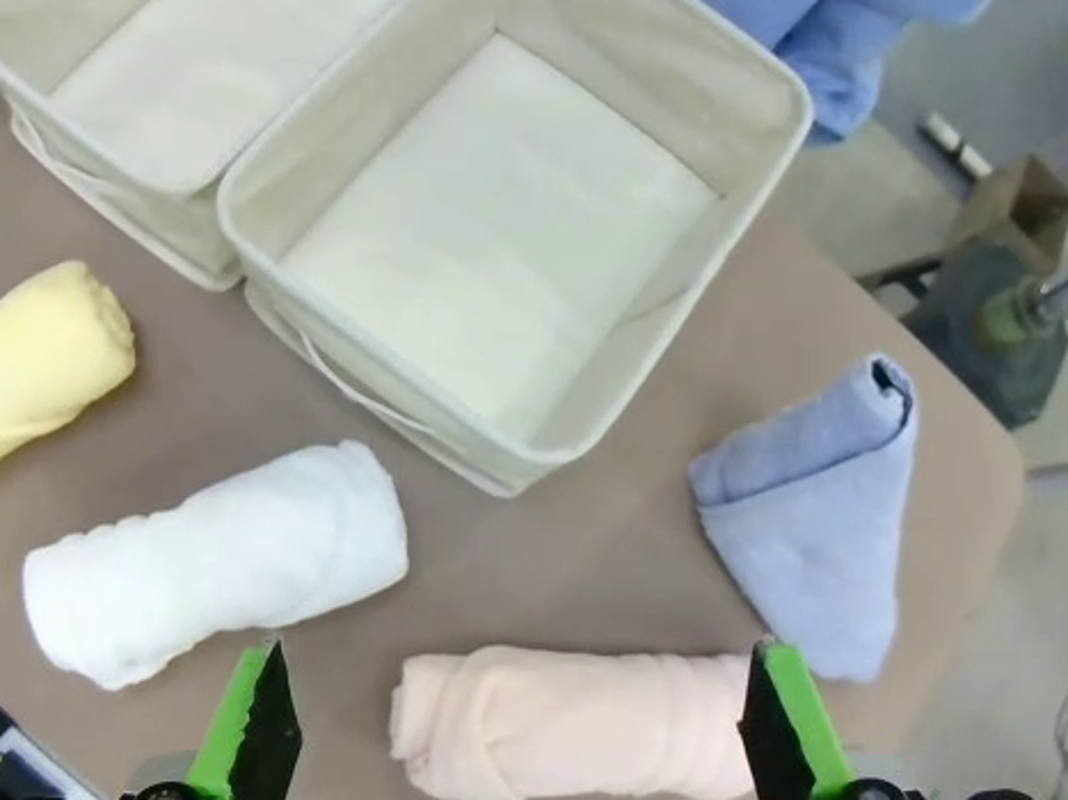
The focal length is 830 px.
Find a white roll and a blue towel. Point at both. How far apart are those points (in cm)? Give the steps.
White roll: pixel (289, 540), depth ≈ 41.3 cm
Blue towel: pixel (803, 490), depth ≈ 42.0 cm
Difference across the image ≈ 26.9 cm
Depth difference = 42.0 - 41.3 = 0.7 cm
Straight-line distance = √(difference across the image² + depth difference²) = √(26.9² + 0.7²) = 26.9 cm
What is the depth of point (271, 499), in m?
0.417
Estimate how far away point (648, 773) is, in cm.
43.3
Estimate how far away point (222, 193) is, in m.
0.367
